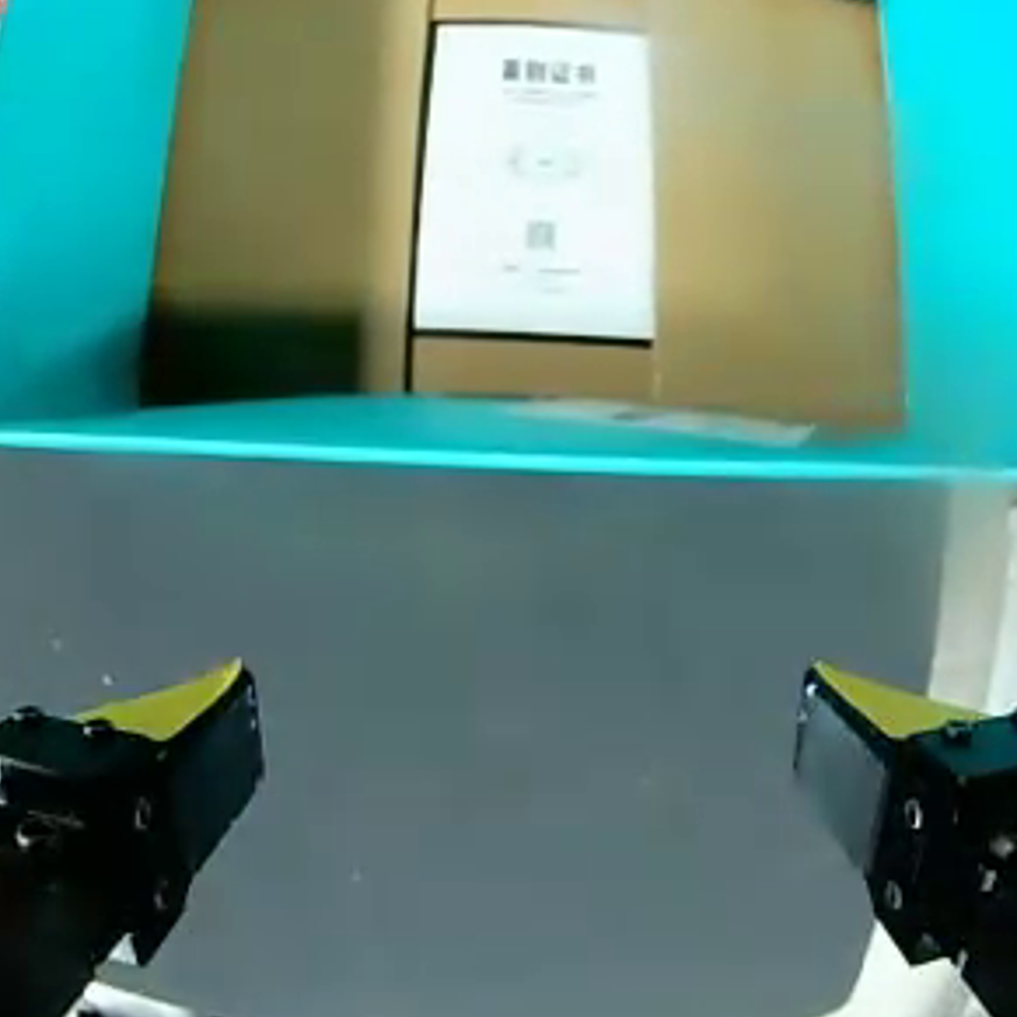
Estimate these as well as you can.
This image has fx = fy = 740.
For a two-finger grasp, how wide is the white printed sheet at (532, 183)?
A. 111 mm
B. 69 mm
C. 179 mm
A
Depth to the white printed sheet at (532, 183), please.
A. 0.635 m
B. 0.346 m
B
